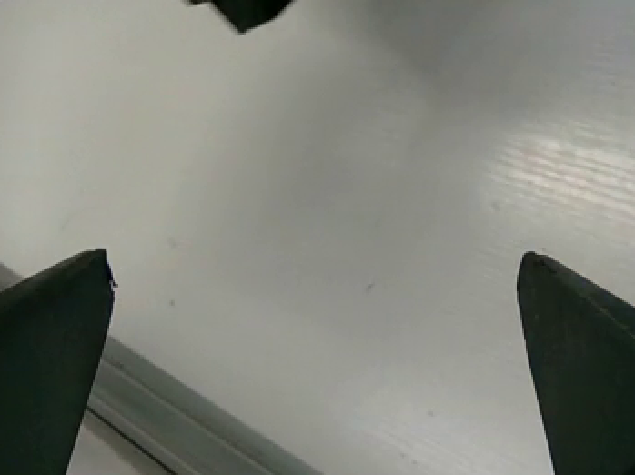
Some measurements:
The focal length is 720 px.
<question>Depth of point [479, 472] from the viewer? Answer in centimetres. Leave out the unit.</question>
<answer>35.0</answer>
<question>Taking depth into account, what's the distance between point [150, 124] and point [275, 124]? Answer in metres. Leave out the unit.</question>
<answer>0.122</answer>
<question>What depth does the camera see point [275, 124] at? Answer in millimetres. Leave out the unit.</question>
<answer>441</answer>
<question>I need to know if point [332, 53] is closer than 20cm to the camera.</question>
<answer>nope</answer>
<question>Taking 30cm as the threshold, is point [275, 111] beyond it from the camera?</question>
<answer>yep</answer>
